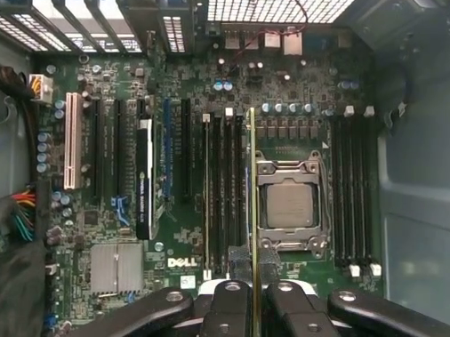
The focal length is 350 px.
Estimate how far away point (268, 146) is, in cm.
33.8
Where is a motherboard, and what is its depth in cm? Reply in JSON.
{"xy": [145, 146], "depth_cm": 26.0}
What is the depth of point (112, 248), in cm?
31.0
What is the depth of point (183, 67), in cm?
33.8
